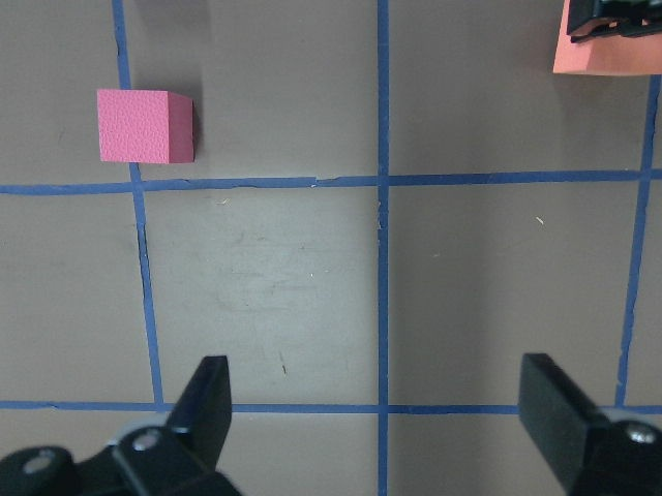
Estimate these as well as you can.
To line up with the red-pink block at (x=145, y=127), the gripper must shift left.
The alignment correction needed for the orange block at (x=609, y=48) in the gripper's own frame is 18.8 centimetres right and 14.4 centimetres up.
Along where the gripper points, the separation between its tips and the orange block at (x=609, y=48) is 24.5 centimetres.
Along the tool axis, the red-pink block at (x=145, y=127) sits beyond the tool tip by 26.1 centimetres.
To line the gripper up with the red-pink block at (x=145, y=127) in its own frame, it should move 17.9 centimetres left and 8.5 centimetres up.
